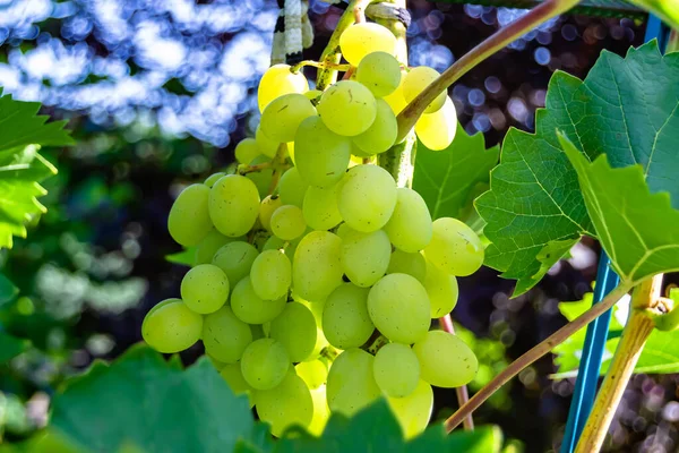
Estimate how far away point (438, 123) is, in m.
0.720
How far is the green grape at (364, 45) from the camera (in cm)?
69.0
